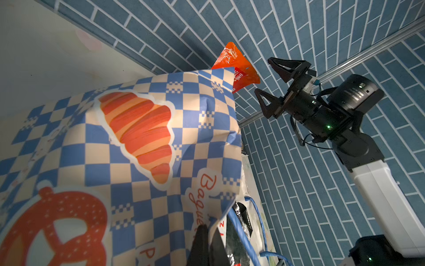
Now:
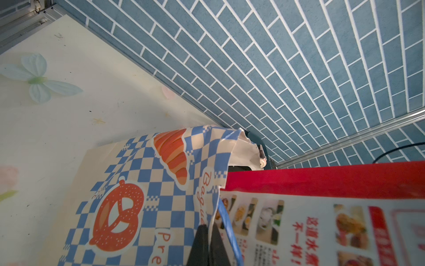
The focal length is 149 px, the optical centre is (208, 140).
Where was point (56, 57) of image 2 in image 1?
out of view
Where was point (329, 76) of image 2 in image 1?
[290, 17]
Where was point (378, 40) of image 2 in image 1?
out of view
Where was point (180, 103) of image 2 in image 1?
[114, 58]
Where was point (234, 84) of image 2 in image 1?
[186, 27]
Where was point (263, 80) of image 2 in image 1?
[221, 21]
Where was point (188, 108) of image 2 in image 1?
[129, 65]
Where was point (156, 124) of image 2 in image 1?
[79, 91]
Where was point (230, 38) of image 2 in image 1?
out of view
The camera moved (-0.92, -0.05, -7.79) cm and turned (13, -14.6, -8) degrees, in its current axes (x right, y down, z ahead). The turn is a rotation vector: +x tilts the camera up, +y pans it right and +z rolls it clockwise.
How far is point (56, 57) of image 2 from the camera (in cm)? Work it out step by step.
Same point in image 1: out of view, so can't triangulate
Depth by eye ≈ 34.9 cm
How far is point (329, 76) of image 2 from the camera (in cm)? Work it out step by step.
Same point in image 1: (290, 17)
Lens distortion: small, but non-square pixels can throw off triangulation
Depth by eye ≈ 53.6 cm
